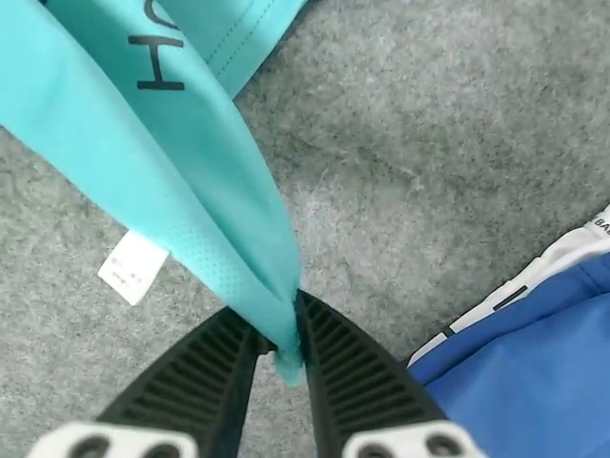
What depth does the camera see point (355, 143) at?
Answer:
The camera is 20cm from point (355, 143).
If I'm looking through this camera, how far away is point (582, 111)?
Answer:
Close to 20cm.
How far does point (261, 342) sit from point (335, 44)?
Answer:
It comes to 13cm.
